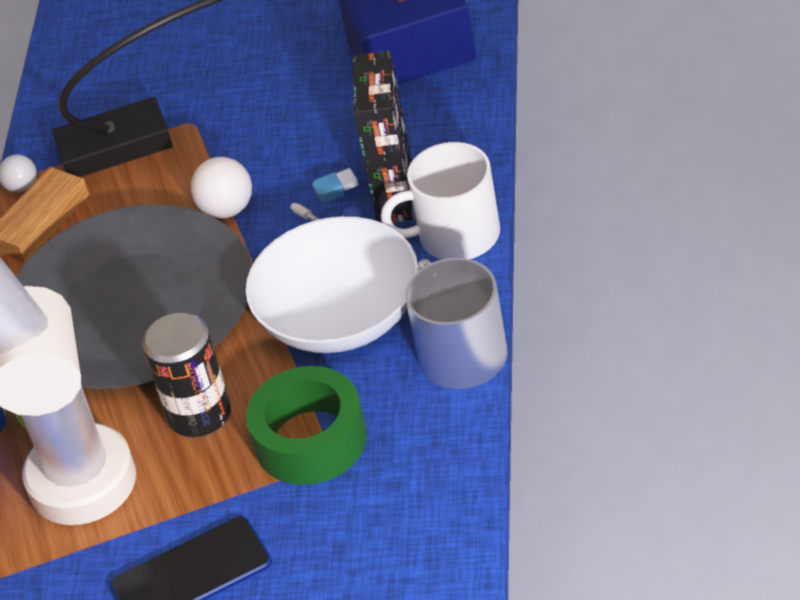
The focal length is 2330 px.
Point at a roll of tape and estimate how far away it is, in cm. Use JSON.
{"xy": [319, 448], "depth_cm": 225.4}
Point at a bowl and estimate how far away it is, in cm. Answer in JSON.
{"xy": [332, 283], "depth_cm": 246.9}
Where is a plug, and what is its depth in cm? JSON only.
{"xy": [334, 185], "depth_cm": 255.5}
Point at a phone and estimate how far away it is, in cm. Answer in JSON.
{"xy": [197, 566], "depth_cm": 222.8}
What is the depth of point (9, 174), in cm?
261.8
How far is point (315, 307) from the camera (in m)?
2.449
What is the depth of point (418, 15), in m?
2.631
